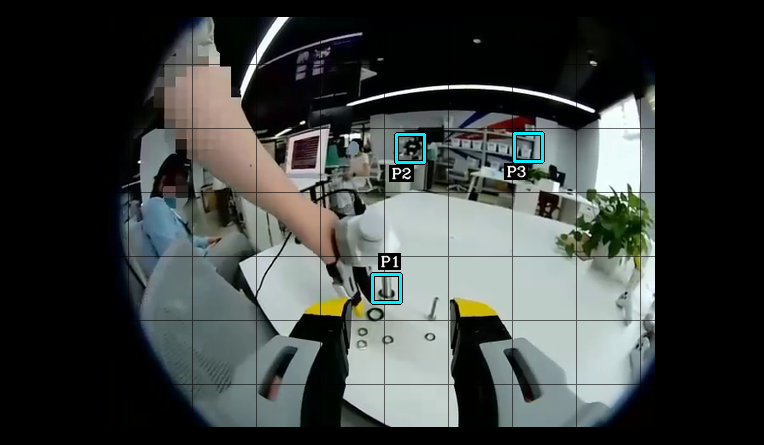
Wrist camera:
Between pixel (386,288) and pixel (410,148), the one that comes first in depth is pixel (386,288).
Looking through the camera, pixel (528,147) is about 12.7 ft away.
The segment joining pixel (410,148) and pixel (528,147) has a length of 12.0 ft.
